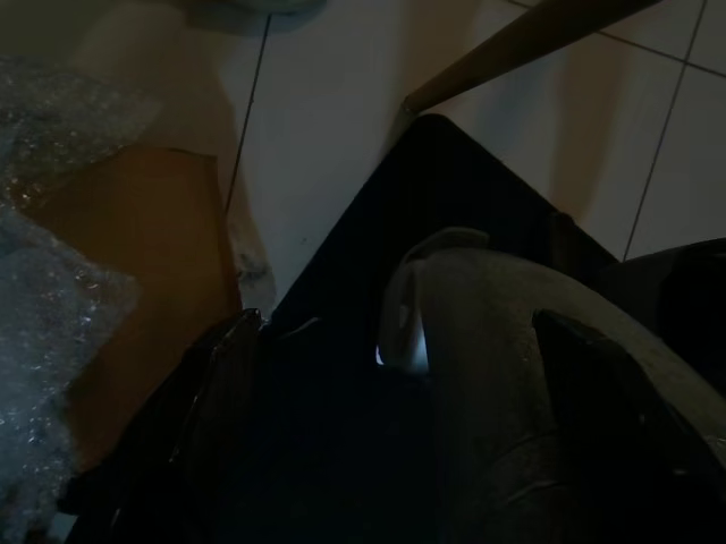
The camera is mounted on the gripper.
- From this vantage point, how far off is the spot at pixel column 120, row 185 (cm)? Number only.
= 36.5
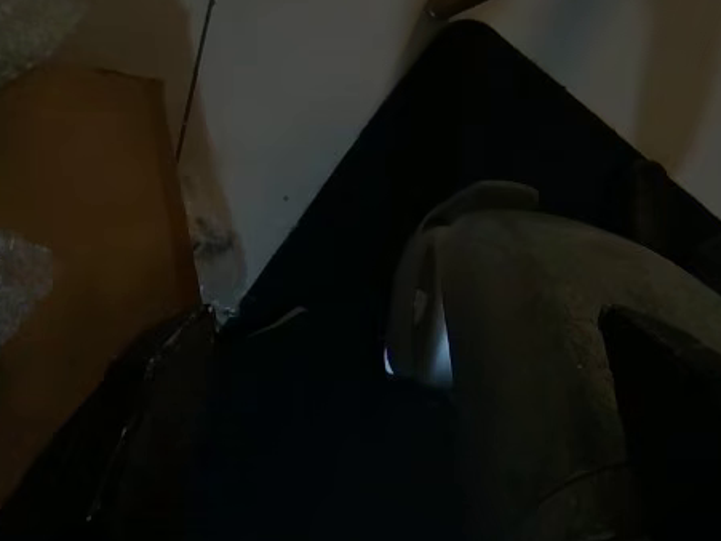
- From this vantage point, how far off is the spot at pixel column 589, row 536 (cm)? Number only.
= 10.4
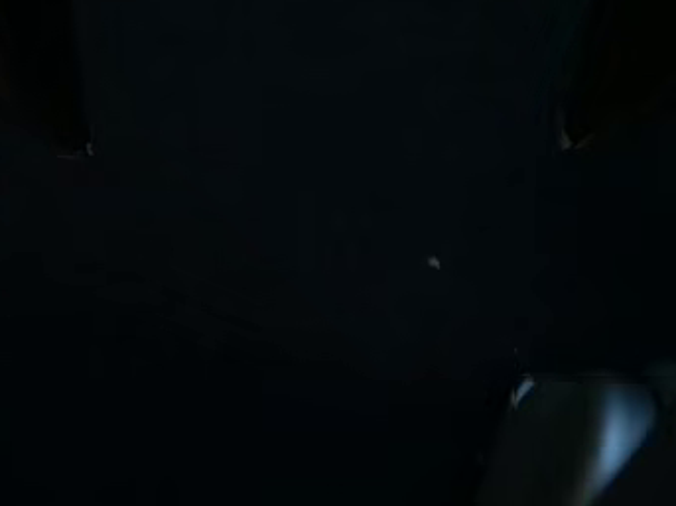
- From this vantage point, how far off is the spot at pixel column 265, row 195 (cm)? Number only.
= 66.5
